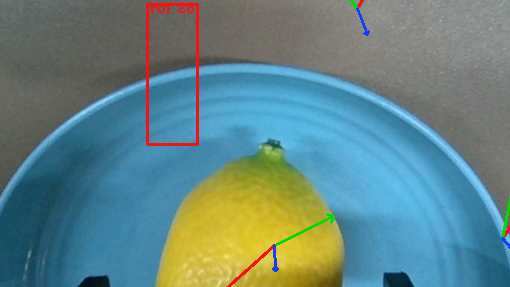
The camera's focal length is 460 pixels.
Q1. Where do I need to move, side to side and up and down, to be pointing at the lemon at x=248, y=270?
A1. 0.003 meters right; 0.022 meters up.

